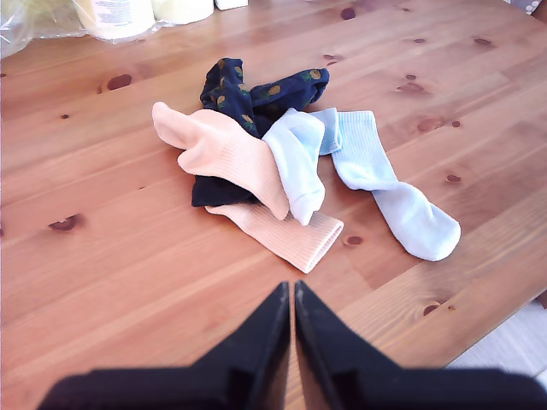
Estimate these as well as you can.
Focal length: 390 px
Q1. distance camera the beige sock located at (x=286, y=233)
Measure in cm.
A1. 40.4 cm

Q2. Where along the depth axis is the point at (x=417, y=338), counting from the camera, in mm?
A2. 352 mm

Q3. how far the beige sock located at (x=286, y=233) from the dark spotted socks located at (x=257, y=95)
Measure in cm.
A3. 18.4 cm

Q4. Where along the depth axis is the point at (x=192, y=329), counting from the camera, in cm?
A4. 34.8 cm

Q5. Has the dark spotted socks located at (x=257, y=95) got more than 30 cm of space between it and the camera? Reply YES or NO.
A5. YES

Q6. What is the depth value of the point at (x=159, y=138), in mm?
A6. 486 mm

